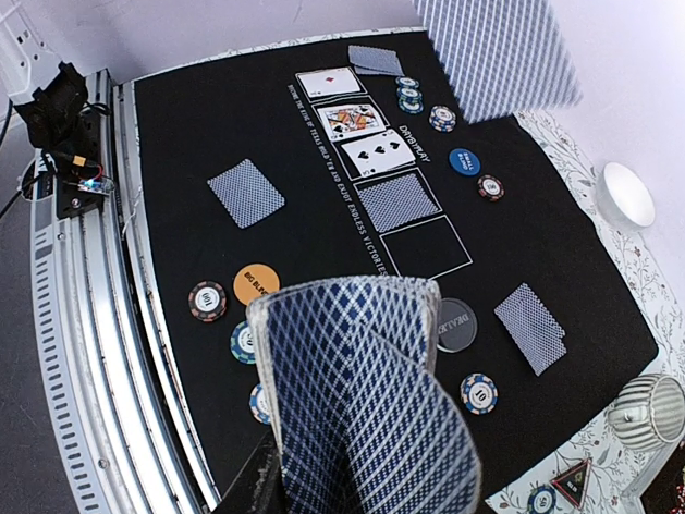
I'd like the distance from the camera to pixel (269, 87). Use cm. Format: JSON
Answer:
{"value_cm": 51.6}
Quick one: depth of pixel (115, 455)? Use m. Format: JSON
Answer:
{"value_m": 0.285}
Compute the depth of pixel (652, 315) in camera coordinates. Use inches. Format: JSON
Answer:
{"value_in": 17.1}
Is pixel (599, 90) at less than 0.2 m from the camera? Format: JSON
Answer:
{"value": false}
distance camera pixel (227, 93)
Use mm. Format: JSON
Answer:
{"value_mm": 502}
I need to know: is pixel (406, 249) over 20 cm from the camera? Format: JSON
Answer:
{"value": true}
